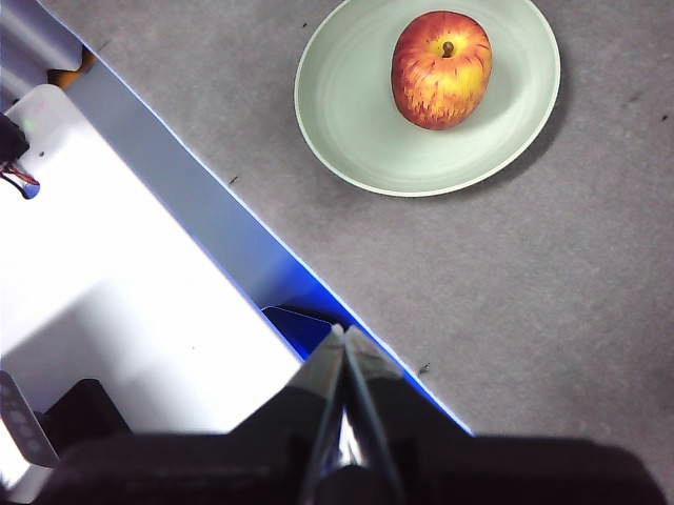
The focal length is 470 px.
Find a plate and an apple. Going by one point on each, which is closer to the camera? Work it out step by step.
Plate: at (348, 117), depth ≈ 39.5 cm
Apple: at (441, 68), depth ≈ 31.0 cm
Compare the depths: 31.0 < 39.5
Closer: apple
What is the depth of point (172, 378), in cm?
36.0
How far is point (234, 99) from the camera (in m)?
0.42
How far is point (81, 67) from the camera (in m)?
1.47
